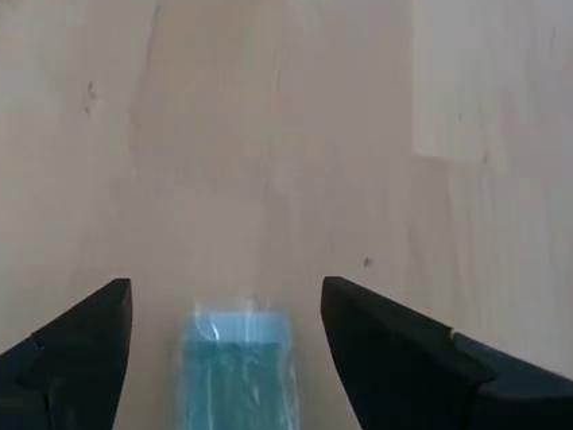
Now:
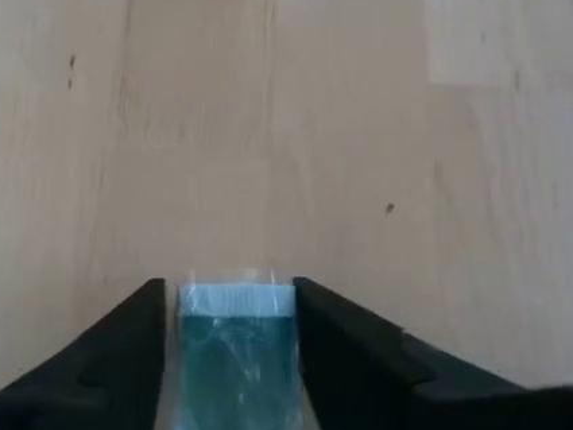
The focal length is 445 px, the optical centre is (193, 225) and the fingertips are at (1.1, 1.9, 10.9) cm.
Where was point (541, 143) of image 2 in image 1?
[502, 220]
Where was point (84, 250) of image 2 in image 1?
[82, 265]
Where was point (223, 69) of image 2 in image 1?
[230, 116]
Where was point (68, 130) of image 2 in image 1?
[80, 152]
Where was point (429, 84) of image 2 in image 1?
[411, 154]
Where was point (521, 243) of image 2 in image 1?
[477, 308]
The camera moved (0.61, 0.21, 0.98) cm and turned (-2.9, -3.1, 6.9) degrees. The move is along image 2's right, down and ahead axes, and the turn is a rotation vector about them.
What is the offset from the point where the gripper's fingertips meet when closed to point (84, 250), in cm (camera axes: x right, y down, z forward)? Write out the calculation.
Same point in image 1: (82, 265)
Lens distortion: small
With the camera's turn undone = (82, 265) rotated by (2.9, 3.1, -6.9) degrees = (112, 253)
Disparity in x = 112 − 84 = 28 px
Pixels from centre = 112 − 193 = -81 px
Depth = (focal length × move right − pixels from centre × move ahead) / disparity = (445 × 0.61 − (-81) × 0.98) / 28 = (271.45 − (-79.38)) / 28 = 350.83 / 28 = 12.5 cm
Right of the camera = (x − centre x) × depth / focal length = (84 − 193) × 12.5 / 445 = -3.1 cm
Down from the camera = (y − centre y) × depth / focal length = (250 − 225) × 12.5 / 445 = 0.7 cm
From the fingertips = (right, down, depth) − fingertips = (-3.1, 0.7, 12.5) − (1.1, 1.9, 10.9) = (-4.2, -1.2, 1.6) cm
Is that point where the fingertips would close? no
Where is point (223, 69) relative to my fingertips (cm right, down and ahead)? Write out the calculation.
Same point in image 1: (230, 116)
Lens distortion: small
With the camera's turn undone = (230, 116) rotated by (2.9, 3.1, -6.9) degrees = (240, 86)
Disparity in x = 240 − 223 = 17 px
Pixels from centre = 240 − 193 = 47 px
Depth = (focal length × move right − pixels from centre × move ahead) / disparity = (445 × 0.61 − 47 × 0.98) / 17 = (271.45 − 46.06) / 17 = 225.39 / 17 = 13.3 cm
Right of the camera = (x − centre x) × depth / focal length = (223 − 193) × 13.3 / 445 = 0.9 cm
Down from the camera = (y − centre y) × depth / focal length = (69 − 225) × 13.3 / 445 = -4.7 cm
From the fingertips = (right, down, depth) − fingertips = (0.9, -4.7, 13.3) − (1.1, 1.9, 10.9) = (-0.2, -6.6, 2.4) cm
Is that point where the fingertips would close? no
